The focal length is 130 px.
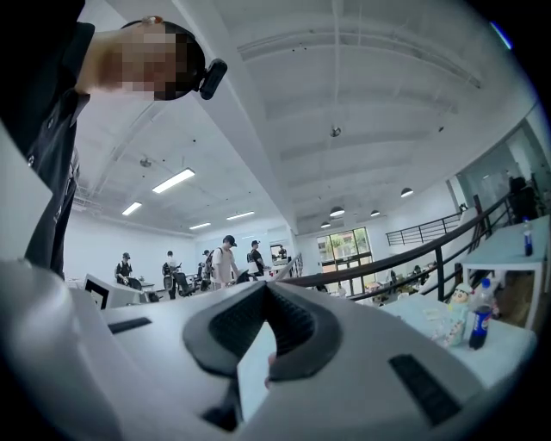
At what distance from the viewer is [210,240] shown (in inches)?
240.19

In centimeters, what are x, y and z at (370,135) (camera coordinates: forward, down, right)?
(260.6, -224.4, 270.1)

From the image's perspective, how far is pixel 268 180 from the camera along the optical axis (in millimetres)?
1672

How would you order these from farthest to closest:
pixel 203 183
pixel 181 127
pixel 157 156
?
pixel 203 183 → pixel 157 156 → pixel 181 127

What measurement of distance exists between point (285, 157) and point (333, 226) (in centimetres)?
495.3

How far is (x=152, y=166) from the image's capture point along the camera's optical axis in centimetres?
252.4

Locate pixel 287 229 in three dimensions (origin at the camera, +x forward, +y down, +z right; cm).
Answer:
(574.1, 44.5, 81.9)

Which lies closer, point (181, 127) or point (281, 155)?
point (181, 127)

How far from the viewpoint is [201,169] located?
318.0 centimetres

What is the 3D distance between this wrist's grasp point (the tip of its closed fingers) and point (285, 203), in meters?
2.543

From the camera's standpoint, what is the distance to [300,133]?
8.534ft

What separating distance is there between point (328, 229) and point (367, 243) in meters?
2.386

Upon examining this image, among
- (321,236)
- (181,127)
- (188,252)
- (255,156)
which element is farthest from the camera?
(321,236)

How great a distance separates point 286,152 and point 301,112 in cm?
117.7

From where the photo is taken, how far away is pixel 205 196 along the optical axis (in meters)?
4.643

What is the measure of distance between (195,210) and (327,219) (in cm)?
675.1

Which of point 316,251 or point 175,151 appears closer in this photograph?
point 175,151

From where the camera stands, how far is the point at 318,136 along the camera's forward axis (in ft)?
8.875

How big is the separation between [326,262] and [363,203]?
13.062 ft

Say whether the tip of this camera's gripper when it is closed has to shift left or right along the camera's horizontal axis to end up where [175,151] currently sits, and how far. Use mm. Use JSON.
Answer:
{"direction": "left", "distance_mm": 2115}

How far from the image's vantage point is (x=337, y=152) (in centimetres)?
324.0

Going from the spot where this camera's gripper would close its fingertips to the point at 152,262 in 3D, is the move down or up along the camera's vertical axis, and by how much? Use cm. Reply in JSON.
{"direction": "down", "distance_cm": 169.3}

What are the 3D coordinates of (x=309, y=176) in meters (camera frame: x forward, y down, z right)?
(4.302, -1.513, 1.390)

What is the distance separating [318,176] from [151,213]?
6735mm

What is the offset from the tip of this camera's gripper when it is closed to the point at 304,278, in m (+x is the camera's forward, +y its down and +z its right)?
(0.807, 0.392, 0.269)

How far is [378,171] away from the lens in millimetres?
4228
